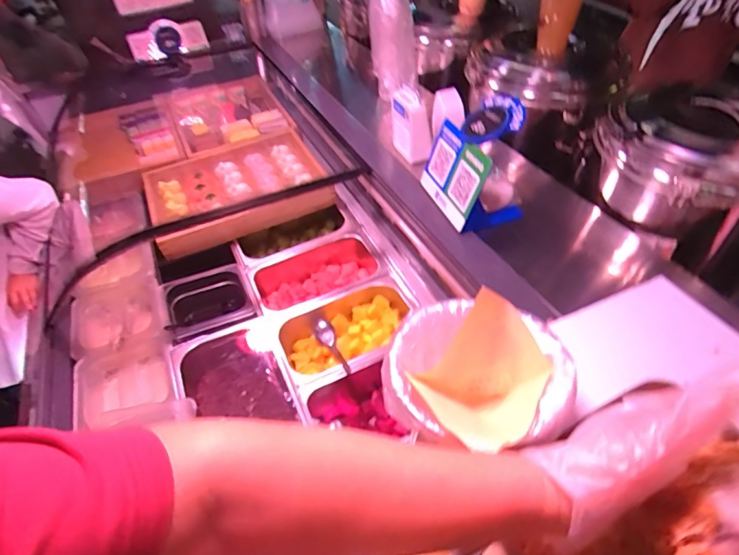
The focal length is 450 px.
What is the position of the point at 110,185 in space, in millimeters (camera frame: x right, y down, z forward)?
(-594, -207, 1030)

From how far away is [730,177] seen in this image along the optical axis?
673 mm

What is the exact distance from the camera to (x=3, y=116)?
1.165 m

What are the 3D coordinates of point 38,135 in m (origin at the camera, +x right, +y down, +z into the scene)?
(-0.911, -0.386, 1.245)

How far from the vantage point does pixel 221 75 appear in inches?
57.81

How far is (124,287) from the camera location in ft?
2.916

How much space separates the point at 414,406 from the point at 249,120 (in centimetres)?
112.7

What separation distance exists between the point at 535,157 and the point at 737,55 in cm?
133.4

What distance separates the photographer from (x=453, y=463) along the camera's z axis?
0.292 metres

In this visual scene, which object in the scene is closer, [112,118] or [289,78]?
[112,118]

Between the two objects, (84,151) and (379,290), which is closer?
(379,290)

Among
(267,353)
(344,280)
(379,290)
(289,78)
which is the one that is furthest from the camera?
(289,78)

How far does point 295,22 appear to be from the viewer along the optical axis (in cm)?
145.1

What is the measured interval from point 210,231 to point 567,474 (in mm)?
829

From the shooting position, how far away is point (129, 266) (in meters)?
0.908

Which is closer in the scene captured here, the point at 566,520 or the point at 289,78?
the point at 566,520

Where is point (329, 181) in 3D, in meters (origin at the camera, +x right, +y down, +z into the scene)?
(-0.077, -0.185, 0.882)

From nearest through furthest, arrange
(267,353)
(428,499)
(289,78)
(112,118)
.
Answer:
(428,499), (267,353), (112,118), (289,78)

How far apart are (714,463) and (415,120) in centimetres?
70.3

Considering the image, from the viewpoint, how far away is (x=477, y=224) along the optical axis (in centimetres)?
75.3

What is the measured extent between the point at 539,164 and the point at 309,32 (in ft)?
3.037

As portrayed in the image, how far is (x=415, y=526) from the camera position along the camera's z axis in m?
0.270

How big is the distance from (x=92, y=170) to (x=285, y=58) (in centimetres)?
71.1
